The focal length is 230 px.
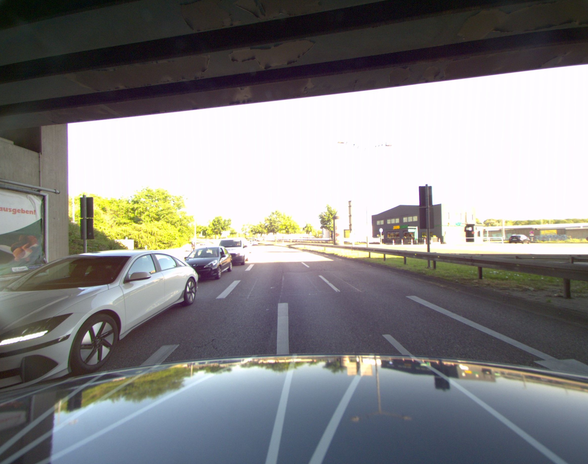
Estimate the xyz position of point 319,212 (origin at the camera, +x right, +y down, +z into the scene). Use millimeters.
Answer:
(6372, -4668, 55581)

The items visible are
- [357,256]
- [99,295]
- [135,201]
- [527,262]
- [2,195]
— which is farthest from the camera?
[135,201]

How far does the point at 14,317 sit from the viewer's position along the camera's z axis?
2.62 m

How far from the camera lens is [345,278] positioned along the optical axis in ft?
30.2

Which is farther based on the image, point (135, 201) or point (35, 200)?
point (135, 201)

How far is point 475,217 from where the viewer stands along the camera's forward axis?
148 feet

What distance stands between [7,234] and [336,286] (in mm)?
10003

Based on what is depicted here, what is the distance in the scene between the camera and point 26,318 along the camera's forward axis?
8.59 feet

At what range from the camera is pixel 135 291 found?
146 inches

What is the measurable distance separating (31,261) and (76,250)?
4.91 m

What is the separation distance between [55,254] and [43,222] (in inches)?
46.5

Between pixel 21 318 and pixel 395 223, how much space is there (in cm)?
5446

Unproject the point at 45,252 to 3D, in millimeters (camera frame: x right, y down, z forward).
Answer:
(-8241, 690, 7599)

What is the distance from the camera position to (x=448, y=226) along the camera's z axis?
41.3 m

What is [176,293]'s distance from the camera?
5081mm

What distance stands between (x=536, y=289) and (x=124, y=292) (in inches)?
361

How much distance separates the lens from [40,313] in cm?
270

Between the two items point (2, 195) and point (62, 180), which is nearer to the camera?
point (2, 195)

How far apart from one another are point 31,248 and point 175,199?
5492cm

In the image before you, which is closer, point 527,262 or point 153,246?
point 527,262

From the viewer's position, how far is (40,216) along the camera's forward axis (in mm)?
7538

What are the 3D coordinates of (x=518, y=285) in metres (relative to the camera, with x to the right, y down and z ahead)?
(6.40, 1.51, 6.38)

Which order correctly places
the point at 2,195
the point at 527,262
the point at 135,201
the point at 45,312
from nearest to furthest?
the point at 45,312, the point at 2,195, the point at 527,262, the point at 135,201
